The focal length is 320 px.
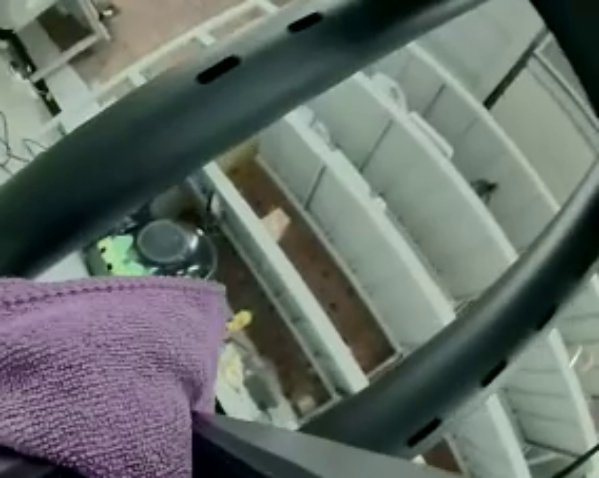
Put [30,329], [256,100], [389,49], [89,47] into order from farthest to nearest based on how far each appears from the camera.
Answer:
1. [89,47]
2. [389,49]
3. [256,100]
4. [30,329]

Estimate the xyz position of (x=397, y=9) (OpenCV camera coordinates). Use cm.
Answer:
(6.1, -12.0, 16.3)

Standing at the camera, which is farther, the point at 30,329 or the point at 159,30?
the point at 159,30

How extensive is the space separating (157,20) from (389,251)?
103.15 inches

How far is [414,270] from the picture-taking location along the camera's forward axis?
4.211 ft

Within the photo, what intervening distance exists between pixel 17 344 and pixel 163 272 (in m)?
0.871

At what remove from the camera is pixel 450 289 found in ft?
6.269

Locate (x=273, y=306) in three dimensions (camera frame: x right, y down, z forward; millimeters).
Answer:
(-133, 369, 1772)

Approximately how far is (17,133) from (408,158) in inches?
67.69

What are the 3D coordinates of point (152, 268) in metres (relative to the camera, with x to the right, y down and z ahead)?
(-0.409, 0.085, 0.842)

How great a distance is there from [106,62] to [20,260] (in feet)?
9.336

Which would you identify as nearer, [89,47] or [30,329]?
[30,329]

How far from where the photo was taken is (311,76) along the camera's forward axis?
148mm

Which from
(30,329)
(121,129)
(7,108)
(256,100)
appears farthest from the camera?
(7,108)

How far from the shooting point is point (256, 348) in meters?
1.702

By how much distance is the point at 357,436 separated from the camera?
159 mm

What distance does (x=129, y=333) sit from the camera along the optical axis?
0.231 feet

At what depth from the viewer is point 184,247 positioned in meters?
0.928

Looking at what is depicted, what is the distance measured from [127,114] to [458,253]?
70.72 inches

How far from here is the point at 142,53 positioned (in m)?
2.168

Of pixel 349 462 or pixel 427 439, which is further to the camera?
pixel 427 439

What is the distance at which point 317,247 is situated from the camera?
6.302 feet

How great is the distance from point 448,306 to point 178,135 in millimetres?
1334
